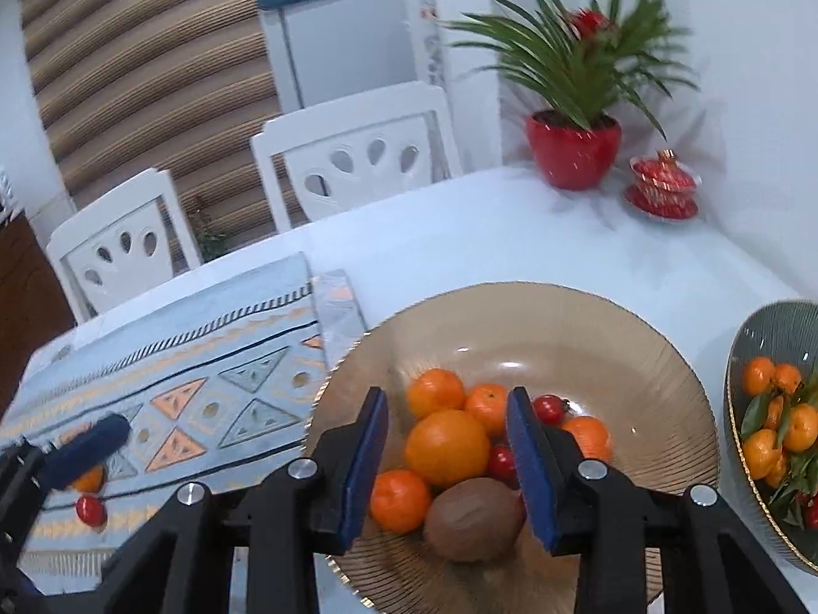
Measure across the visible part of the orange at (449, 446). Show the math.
True span ≈ 5.7 cm
Endpoints: (405, 462), (486, 434)
Span in the image = sqrt((486 - 405)^2 + (462 - 434)^2) = 86 px
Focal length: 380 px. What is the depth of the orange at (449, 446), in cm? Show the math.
Depth = focal length * true span / span in the image = 380 * 5.7 / 86 = 25.2 cm
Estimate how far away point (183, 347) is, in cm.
38.5
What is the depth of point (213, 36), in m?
1.112
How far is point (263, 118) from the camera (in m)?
1.447
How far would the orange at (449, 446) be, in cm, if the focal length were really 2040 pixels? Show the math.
Depth = focal length * true span / span in the image = 2040 * 5.7 / 86 = 135.2 cm
